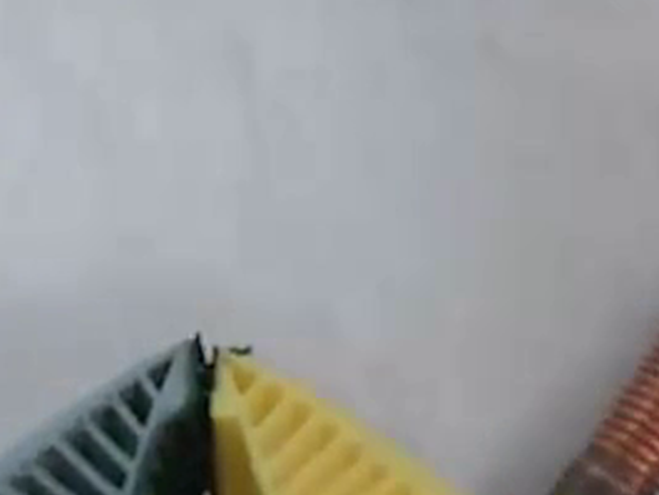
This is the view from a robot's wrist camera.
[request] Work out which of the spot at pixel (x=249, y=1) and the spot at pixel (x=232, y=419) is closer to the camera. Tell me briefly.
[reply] The closer one is the spot at pixel (x=232, y=419).
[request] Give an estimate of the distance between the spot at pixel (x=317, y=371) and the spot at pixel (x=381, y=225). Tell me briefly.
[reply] Roughly 0.023 m in a straight line.
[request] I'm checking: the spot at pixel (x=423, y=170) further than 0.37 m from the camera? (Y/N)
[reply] N
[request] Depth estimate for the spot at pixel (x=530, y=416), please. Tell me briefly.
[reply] I'd estimate 0.161 m.
